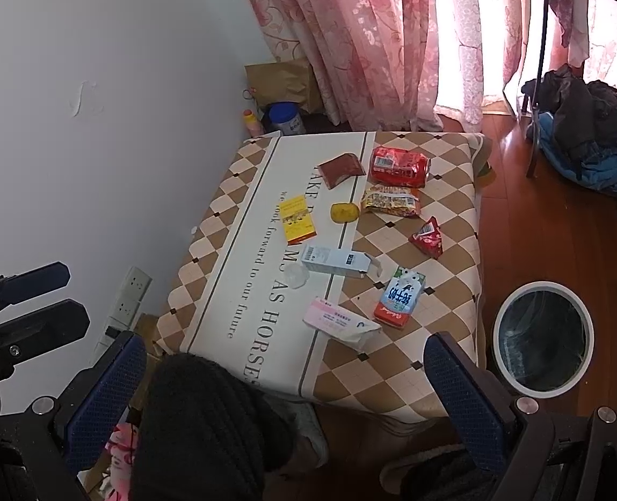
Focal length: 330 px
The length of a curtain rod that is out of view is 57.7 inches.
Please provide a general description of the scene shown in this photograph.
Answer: A table with a checked and white cover printed with text stands in a room, and assorted small packages and boxes are spread across its surface. Pink floral curtains hang behind it, a round bin stands on the reddish-brown floor to the right, and dark gripper parts appear at the edges of the view. Part of a person wearing dark, fuzzy clothing is visible near the bottom.
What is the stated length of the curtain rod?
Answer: 57.7 inches
depth of the spot at x=484, y=152
(Unit: mm) Leave out the unit.
Answer: 684
depth of the bin at pixel x=543, y=286 relative to the point at pixel x=402, y=297, how much more
(Unit: mm) Leave out the unit.
Answer: 88
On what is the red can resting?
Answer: On the covered table
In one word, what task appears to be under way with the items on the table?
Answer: Sorting
